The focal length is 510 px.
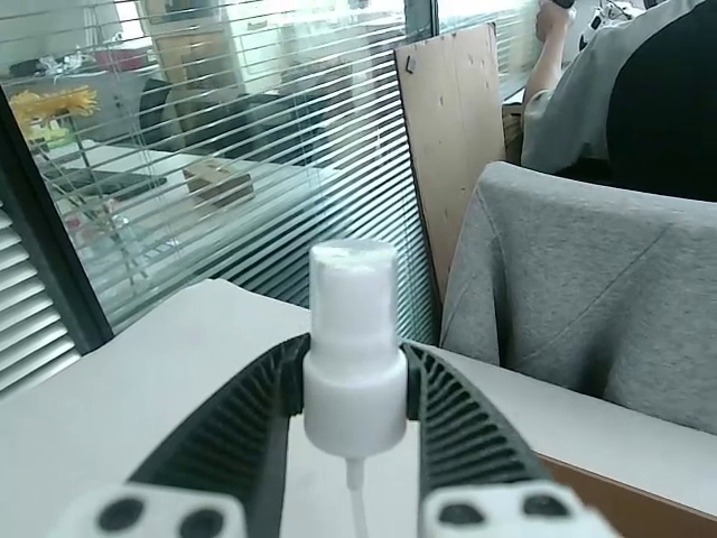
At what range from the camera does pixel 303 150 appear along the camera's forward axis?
915 mm

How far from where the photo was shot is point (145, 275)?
28.66 inches

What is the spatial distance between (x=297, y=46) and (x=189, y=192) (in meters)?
0.312

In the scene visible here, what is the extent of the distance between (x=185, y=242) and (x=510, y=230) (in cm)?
50.0

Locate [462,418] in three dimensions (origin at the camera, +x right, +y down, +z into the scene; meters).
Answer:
(0.022, 0.031, 0.101)

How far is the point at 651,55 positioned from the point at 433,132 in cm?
39.5

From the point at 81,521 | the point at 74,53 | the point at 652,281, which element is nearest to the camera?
the point at 81,521

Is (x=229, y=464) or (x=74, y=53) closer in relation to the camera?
(x=229, y=464)

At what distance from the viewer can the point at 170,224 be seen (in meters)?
0.747

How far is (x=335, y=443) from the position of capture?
12.3 centimetres

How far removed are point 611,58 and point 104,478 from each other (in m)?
0.919

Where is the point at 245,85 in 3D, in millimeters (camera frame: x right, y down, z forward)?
(-167, -277, 797)

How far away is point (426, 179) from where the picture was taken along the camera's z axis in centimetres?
104.4

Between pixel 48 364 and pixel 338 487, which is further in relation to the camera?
pixel 48 364

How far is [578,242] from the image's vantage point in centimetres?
42.7

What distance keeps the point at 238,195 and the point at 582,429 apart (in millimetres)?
600

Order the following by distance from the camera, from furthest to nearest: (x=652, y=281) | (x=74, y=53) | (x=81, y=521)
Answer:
(x=74, y=53)
(x=652, y=281)
(x=81, y=521)

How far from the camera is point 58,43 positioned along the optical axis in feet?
1.926

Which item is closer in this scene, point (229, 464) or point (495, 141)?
point (229, 464)

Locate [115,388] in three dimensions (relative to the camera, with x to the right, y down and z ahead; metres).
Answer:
(-0.276, 0.146, 0.596)

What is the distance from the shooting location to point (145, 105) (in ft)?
2.240

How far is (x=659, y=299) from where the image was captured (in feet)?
1.326

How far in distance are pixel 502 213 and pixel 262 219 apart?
50.4cm
